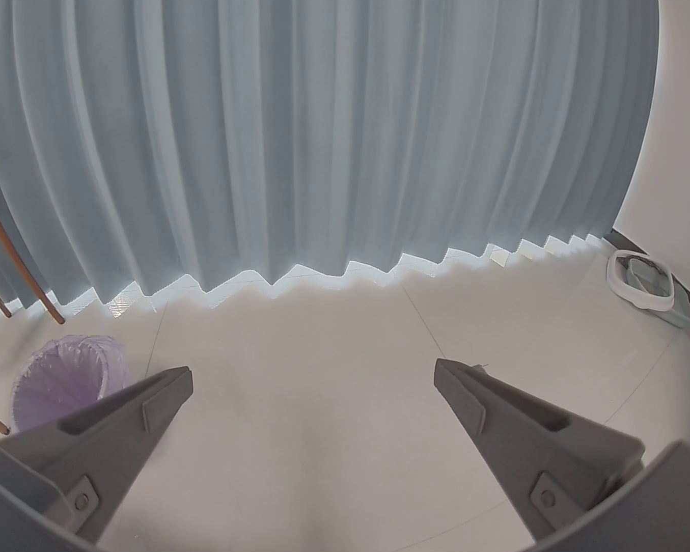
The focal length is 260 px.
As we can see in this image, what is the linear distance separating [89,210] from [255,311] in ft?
1.946

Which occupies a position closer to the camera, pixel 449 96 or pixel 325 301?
pixel 449 96

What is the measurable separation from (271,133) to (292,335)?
53.0 cm

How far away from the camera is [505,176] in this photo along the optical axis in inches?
30.92

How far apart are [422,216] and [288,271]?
481mm

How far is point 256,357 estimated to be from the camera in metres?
0.653

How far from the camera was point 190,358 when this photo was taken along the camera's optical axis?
62.1 cm

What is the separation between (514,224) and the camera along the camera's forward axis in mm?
943

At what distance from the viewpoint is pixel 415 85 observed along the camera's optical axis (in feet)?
1.759

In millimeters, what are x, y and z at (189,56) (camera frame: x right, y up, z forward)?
(-332, 473, 388)

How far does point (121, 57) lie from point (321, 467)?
3.296 feet

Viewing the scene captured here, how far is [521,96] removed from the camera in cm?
60.7

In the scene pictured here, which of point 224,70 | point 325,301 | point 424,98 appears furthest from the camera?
point 325,301

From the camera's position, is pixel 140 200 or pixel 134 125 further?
pixel 140 200

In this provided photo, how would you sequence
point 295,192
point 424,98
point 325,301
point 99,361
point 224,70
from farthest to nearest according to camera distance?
point 325,301, point 295,192, point 424,98, point 224,70, point 99,361

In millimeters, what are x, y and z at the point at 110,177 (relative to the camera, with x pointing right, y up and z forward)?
(-585, 230, 471)

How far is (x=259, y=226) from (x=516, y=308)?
2.871ft

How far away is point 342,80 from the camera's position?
497 millimetres

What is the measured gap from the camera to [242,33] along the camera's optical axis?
0.379 meters

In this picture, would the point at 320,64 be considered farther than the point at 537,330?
No

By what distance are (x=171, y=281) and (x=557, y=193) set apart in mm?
1508

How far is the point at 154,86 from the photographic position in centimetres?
37.8

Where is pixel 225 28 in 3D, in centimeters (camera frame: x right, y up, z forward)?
(-24.6, 52.4, 37.4)
